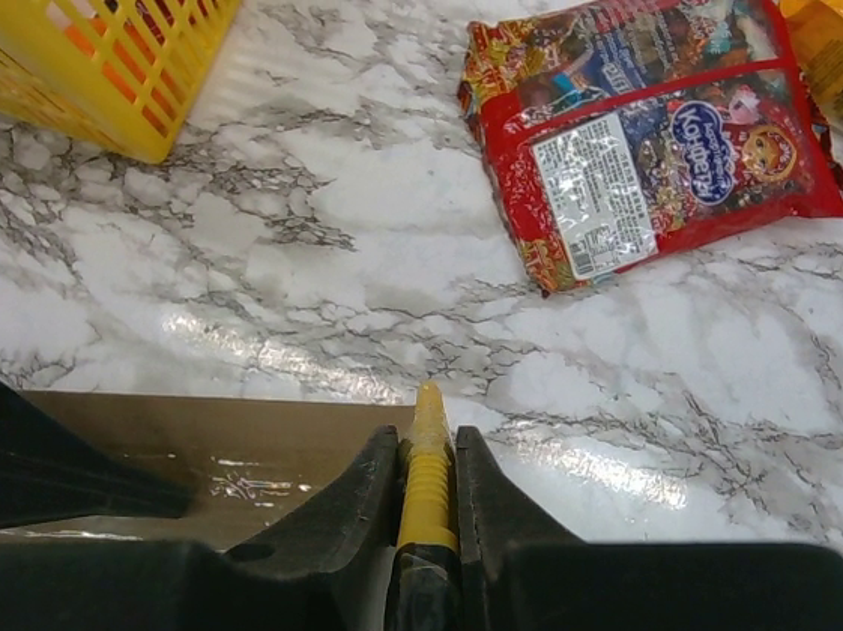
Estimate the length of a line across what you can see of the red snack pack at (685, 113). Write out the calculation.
Physical size ≈ 22.1 cm
Edges: (488, 165), (801, 84)
Size in the image = √((801 - 488)² + (165 - 84)²) = 323 px
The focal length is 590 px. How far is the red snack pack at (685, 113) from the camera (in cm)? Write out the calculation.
Depth = focal length · physical size / size in the image = 590 · 22.1 / 323 = 40.4 cm
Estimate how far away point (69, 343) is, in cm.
42.0
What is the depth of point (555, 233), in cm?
42.2
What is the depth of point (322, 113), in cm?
45.1
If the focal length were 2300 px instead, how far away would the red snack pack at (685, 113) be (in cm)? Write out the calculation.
Depth = focal length · physical size / size in the image = 2300 · 22.1 / 323 = 157.4 cm
